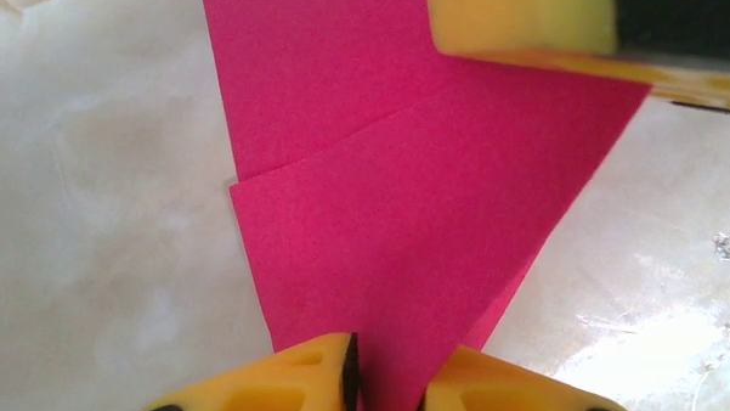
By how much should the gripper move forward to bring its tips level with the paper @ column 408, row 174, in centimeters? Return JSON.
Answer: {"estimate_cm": 2.2}
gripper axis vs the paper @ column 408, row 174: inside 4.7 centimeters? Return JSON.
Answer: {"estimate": true}
